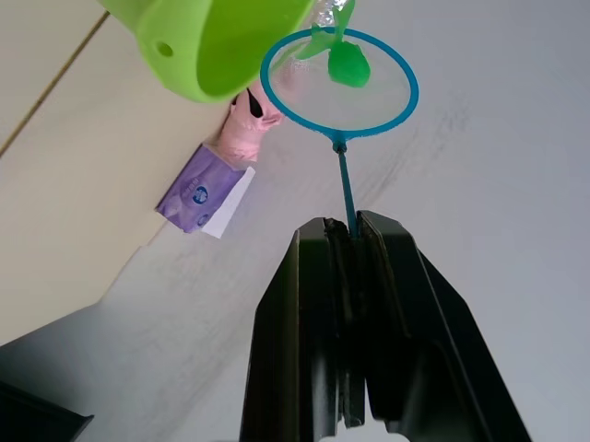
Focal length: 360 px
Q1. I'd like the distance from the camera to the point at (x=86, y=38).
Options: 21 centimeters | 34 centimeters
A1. 21 centimeters

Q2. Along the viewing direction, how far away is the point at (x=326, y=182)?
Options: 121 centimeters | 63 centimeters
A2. 63 centimeters

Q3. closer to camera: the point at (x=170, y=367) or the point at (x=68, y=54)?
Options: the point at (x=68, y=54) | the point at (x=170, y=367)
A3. the point at (x=68, y=54)

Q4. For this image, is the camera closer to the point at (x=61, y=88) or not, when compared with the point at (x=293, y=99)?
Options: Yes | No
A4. No

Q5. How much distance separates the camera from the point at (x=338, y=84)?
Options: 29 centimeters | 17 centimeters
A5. 17 centimeters

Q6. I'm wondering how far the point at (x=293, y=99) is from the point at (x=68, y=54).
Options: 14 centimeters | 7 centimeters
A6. 14 centimeters

